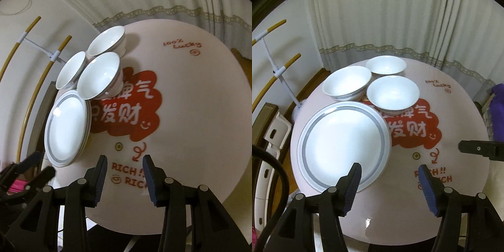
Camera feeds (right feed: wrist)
Input: how about the spot at (284,100), is it farther than 200 centimeters from the camera
Reply YES or NO.
Output: NO
Input: From the camera, how far is the round pink counter @ (456,116) (cm)?
Output: about 37.7 centimeters
Input: Estimate how far the round pink counter @ (456,116) lies from the spot at (336,63) in the physical scene. (Unit: cm)
Output: about 171.4 centimeters
Input: Which is further into the scene, the plates @ (342,145) or the spot at (336,63)?
Output: the spot at (336,63)
Input: From where this photo was taken, how far away is the spot at (475,79) (cm)?
Output: about 97.2 centimeters
